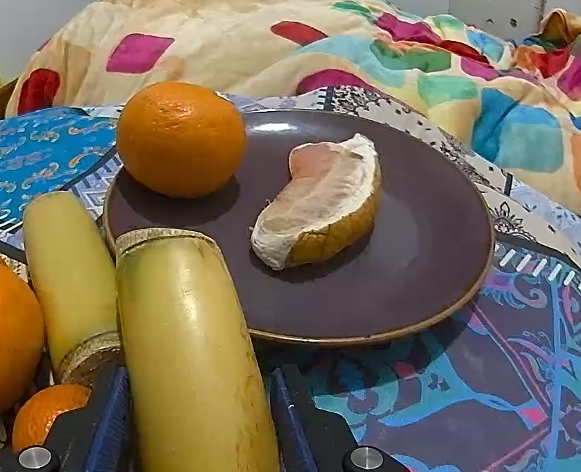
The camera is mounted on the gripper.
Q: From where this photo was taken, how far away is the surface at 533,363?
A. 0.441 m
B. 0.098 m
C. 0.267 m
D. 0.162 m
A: D.
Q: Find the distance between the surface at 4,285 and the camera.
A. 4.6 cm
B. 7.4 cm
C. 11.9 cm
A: C.
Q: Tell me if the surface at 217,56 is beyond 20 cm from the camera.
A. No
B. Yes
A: B.
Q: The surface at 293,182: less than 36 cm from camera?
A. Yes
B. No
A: A.
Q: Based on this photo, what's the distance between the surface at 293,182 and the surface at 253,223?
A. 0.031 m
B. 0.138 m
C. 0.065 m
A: A.
